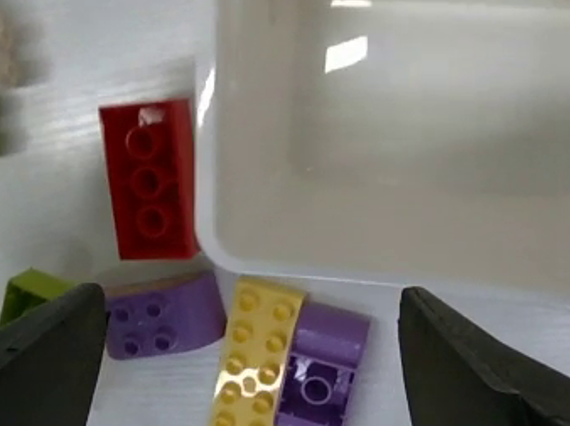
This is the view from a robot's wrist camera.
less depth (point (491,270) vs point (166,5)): Point (491,270)
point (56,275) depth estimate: 32.8 cm
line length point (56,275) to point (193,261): 7.4 cm
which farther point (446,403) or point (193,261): Point (193,261)
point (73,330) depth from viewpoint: 12.8 cm
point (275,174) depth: 27.0 cm
